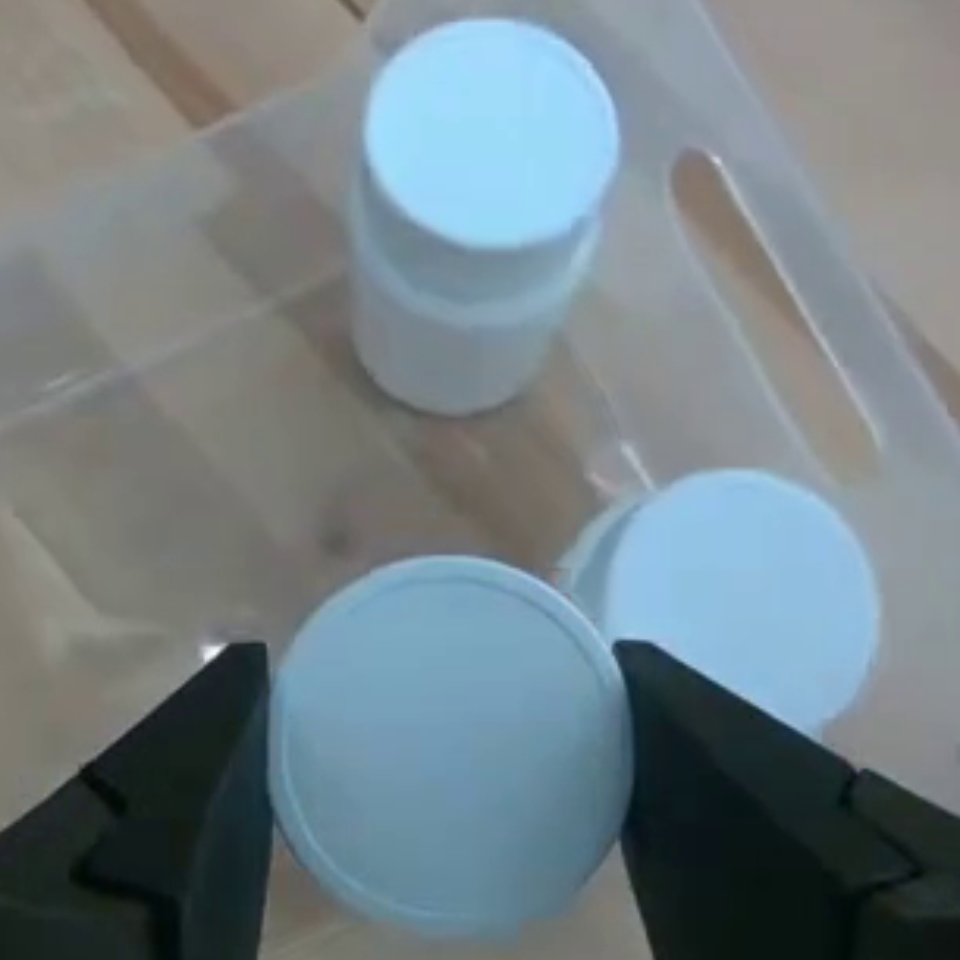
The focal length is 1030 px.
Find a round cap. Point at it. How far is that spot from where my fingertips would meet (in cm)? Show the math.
Where the fingertips would meet: at (462, 696), depth ≈ 10.9 cm
Round cap: at (450, 707), depth ≈ 9.4 cm
Ahead = object depth - fingertip depth = 9.4 - 10.9 = -1.5 cm
Right of the fingertips ≈ -0.3 cm
Down from the fingertips ≈ -0.2 cm
Total distance = √(ahead² + right² + down²) = √((-1.5)² + (-0.3)² + (-0.2)²) = 1.5 cm
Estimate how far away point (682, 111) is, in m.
0.221
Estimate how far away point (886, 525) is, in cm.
21.1
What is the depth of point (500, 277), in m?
0.146
